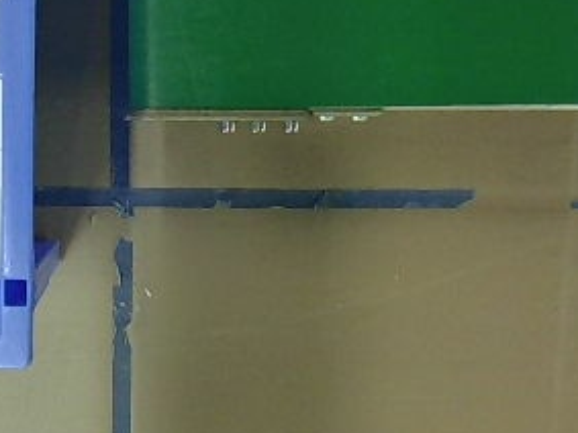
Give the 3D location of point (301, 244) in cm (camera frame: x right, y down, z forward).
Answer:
(0.6, 1.5, 50.8)

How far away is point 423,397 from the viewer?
0.53 meters

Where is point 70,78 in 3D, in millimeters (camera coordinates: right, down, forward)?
(-110, -70, 477)

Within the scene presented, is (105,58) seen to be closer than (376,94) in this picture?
No

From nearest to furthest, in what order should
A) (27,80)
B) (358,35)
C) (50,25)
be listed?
(27,80), (358,35), (50,25)

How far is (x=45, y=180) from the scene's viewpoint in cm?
48.2

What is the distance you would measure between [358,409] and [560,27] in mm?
220

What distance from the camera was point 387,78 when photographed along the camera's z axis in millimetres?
437

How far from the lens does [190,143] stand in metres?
0.49

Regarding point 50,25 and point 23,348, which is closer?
point 23,348

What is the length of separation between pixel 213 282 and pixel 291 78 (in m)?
0.13

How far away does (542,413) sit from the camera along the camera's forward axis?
543 mm

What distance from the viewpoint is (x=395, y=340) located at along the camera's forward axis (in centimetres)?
52.4

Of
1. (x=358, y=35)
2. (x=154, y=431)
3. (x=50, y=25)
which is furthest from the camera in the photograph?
(x=154, y=431)

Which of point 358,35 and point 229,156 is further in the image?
point 229,156

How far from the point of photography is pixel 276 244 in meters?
0.51

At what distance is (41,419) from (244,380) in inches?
4.36

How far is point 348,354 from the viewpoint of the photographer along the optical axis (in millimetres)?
520

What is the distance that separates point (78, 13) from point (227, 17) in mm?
93

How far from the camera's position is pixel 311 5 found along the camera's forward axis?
16.89 inches

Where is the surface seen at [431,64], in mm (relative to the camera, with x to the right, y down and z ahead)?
(62, -67, 438)

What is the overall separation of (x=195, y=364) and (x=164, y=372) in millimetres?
17

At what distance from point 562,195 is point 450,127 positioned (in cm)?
7.1
